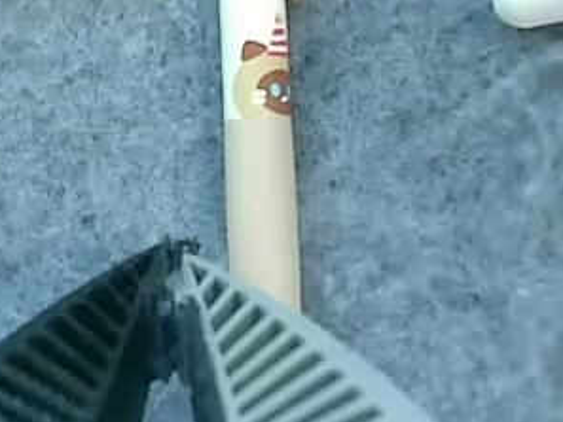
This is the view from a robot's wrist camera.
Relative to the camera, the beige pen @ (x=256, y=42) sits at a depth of 13 centimeters.
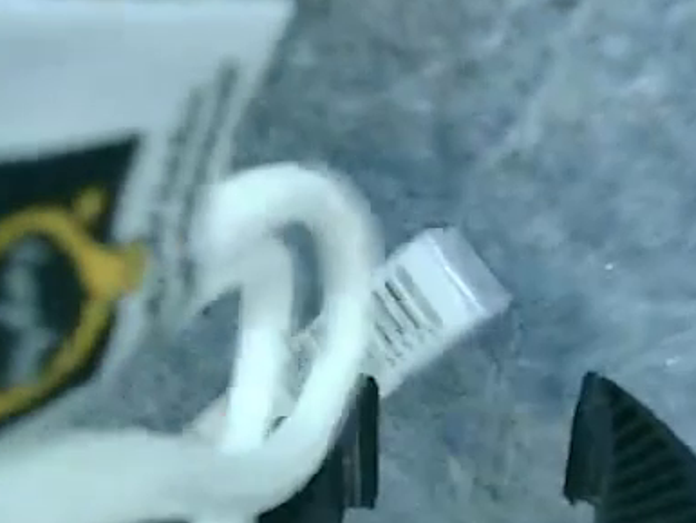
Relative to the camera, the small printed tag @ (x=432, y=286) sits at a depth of 13 centimeters.
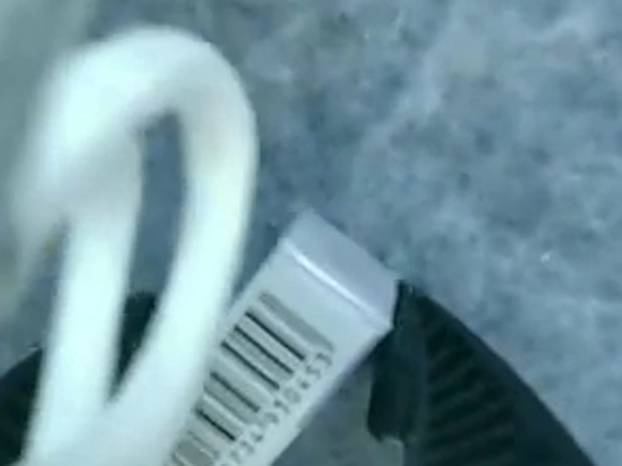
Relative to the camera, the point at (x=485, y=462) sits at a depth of 10 centimeters.
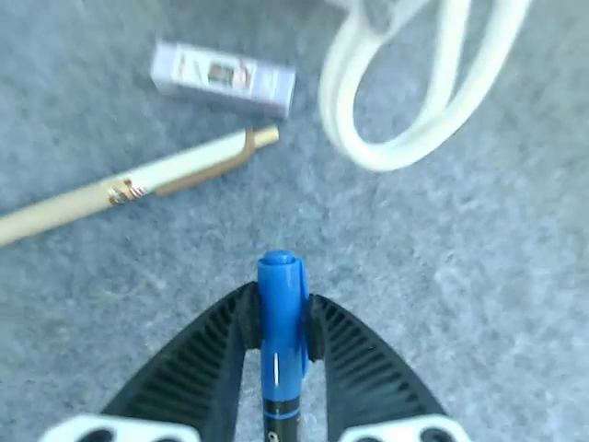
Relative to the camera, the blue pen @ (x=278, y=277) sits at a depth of 12 centimeters.
